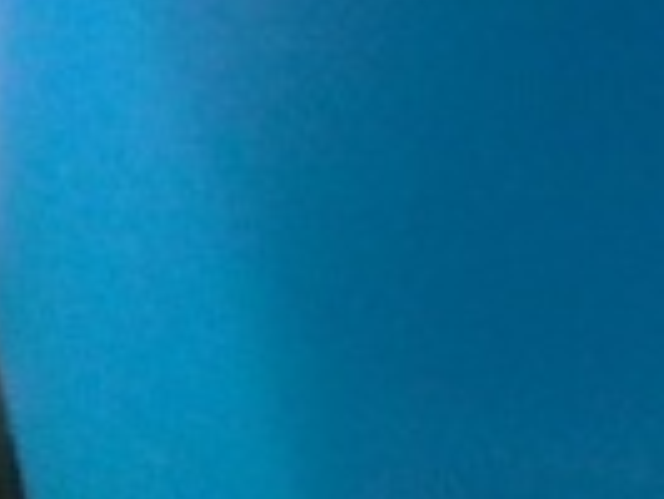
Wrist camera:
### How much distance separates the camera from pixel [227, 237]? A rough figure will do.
5 centimeters.

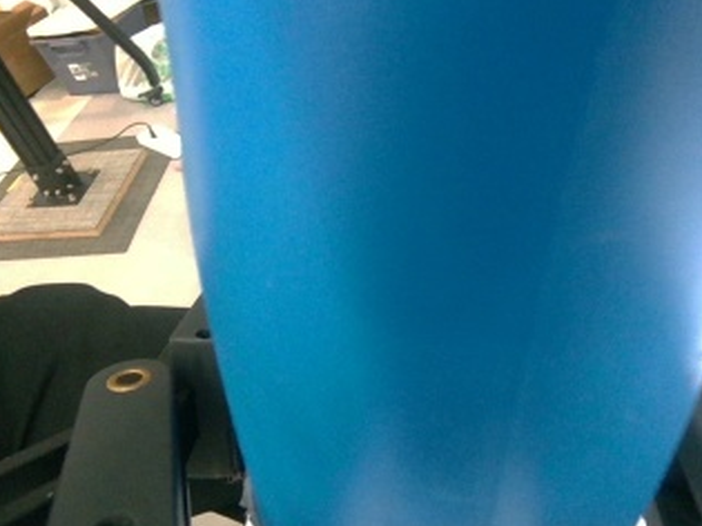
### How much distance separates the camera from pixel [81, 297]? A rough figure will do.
37 centimeters.

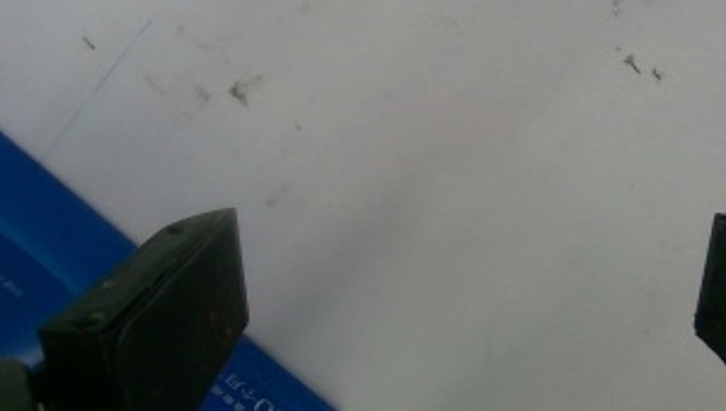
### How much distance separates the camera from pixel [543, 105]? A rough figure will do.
19 centimeters.

